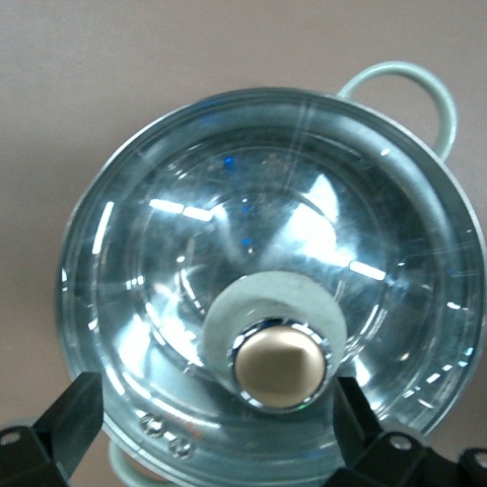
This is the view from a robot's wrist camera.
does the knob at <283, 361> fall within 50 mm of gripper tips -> Yes
